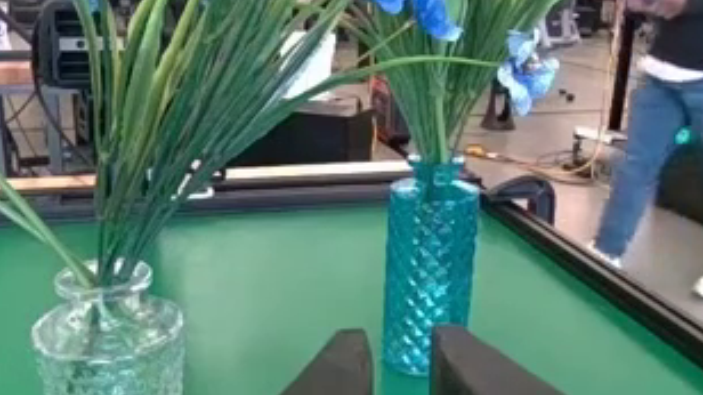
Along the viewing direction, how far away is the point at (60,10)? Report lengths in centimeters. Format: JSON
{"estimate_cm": 62.5}

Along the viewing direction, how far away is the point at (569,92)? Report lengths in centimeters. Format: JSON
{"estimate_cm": 539.8}

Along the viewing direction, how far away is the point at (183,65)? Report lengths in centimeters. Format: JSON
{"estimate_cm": 28.7}

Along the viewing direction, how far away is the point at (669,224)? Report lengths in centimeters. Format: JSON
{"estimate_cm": 333.2}

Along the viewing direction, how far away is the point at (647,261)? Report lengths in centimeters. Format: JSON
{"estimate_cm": 294.5}

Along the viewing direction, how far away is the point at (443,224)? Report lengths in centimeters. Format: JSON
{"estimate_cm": 42.2}

